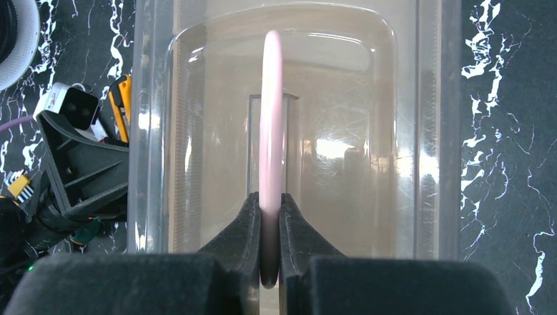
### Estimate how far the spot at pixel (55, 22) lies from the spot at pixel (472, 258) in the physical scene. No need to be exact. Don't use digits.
sixty-six centimetres

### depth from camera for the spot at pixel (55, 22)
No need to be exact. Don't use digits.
forty-eight centimetres

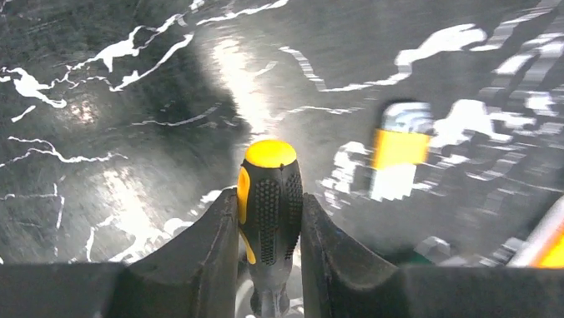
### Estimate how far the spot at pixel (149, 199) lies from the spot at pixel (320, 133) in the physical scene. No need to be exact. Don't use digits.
ten centimetres

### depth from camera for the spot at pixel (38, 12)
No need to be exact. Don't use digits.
fourteen centimetres

